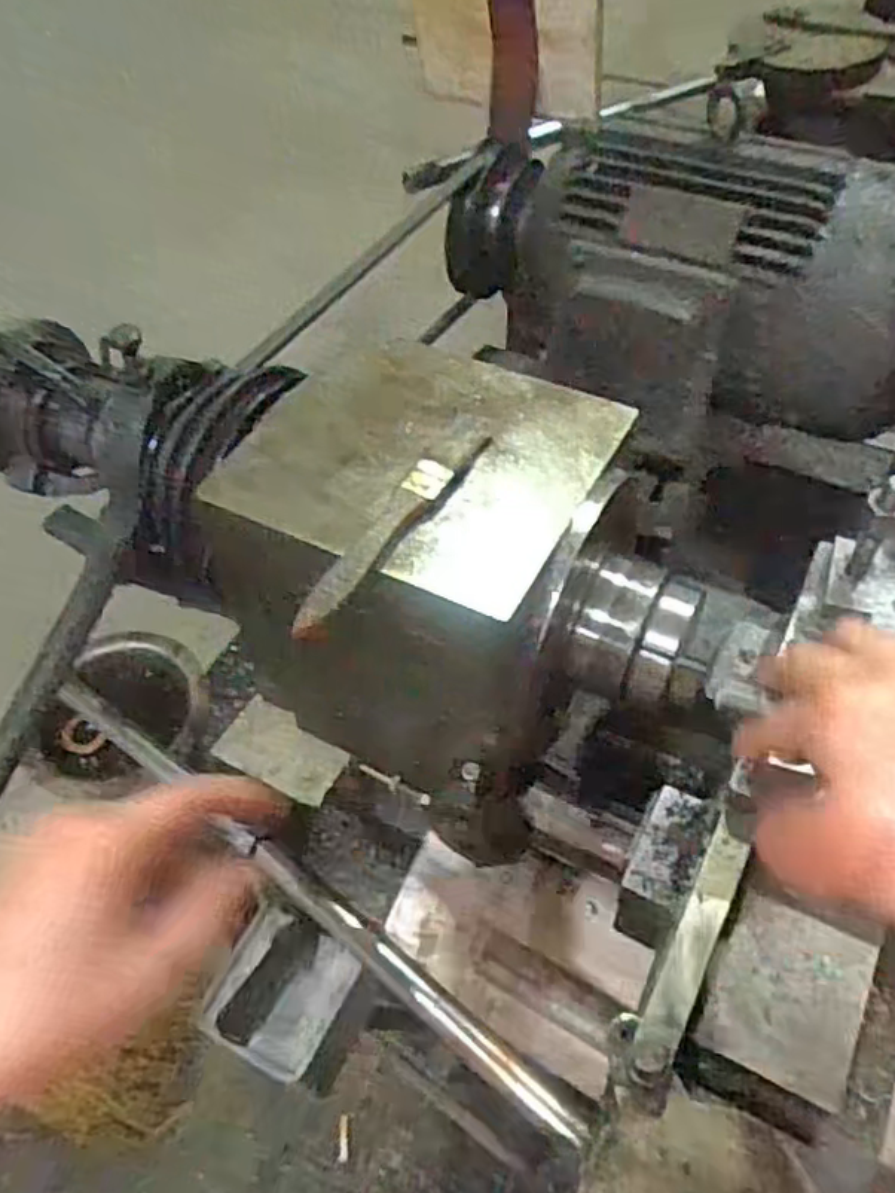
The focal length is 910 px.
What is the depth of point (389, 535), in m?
0.412
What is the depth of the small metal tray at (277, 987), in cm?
62.0
